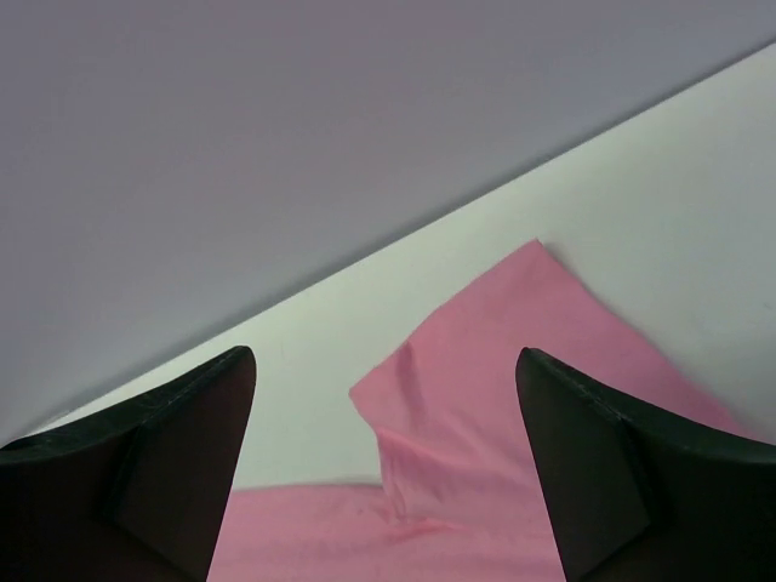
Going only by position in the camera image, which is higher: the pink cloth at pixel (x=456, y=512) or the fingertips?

The fingertips are higher in the camera image.

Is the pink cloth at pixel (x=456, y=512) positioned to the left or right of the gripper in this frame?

From the hand's current position, the pink cloth at pixel (x=456, y=512) is to the right.

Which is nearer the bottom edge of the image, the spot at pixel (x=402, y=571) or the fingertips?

The spot at pixel (x=402, y=571) is closer to the bottom edge than the fingertips.

